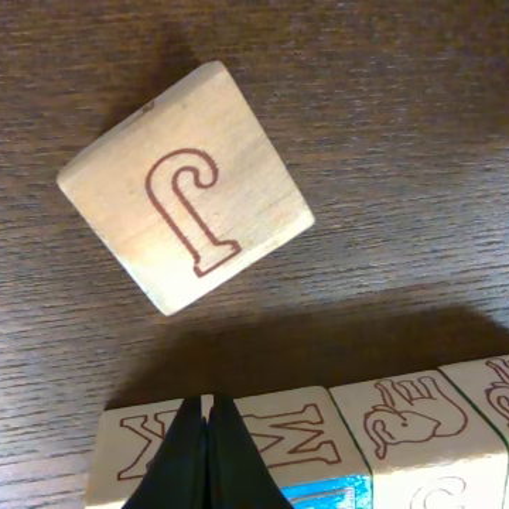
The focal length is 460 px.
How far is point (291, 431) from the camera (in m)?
0.110
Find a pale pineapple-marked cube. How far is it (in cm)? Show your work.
Pixel: (431, 447)
Edge pixels: (365, 457), (496, 434)
Size in the image = sqrt((496 - 365)^2 + (457 - 434)^2) = 133 px
True size ≈ 3.0 cm
Depth = focal length * true size / size in the image = 460 * 3.0 / 133 = 10.4 cm
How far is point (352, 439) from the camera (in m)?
0.106
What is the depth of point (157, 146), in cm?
6.8
